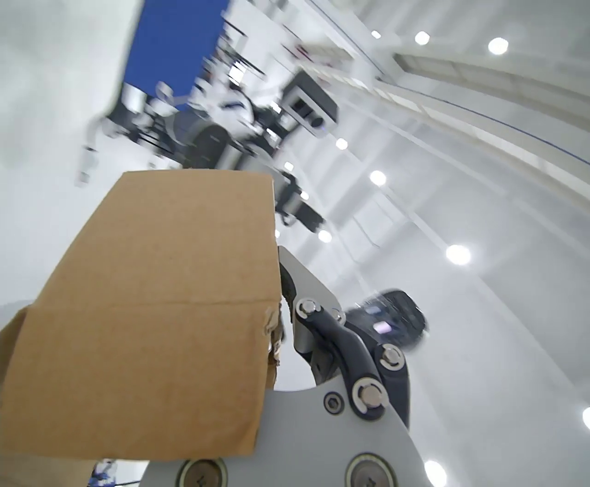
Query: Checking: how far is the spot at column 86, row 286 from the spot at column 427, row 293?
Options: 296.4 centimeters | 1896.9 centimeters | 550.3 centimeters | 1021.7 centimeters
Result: 550.3 centimeters
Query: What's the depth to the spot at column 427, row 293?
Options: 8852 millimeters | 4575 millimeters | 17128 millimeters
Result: 4575 millimeters
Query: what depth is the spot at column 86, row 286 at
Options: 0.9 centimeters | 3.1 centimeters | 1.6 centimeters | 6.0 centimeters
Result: 6.0 centimeters
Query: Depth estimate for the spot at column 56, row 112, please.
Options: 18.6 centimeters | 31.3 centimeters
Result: 31.3 centimeters
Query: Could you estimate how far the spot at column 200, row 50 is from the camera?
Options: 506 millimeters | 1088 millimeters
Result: 1088 millimeters
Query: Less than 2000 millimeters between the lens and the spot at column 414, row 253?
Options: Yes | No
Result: No
